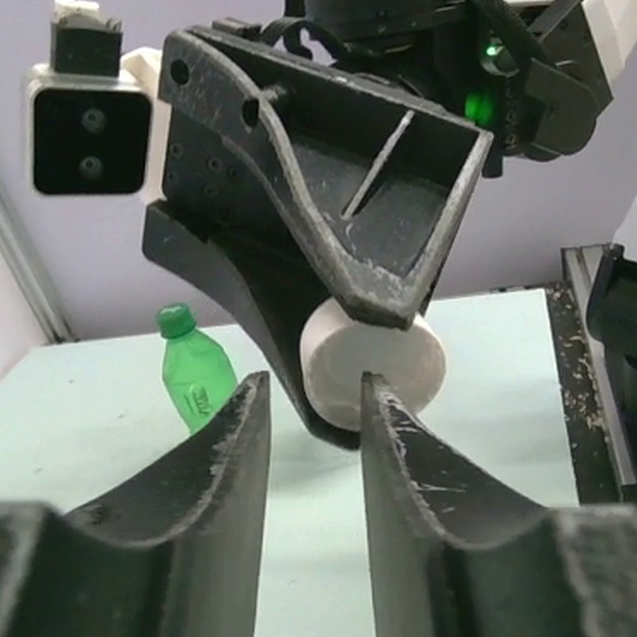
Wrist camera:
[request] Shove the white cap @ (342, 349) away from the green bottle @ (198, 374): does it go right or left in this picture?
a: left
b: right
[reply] b
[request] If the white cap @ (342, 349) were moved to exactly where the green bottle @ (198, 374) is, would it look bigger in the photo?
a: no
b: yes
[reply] a
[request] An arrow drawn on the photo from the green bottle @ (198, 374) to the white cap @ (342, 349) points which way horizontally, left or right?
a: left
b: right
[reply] b
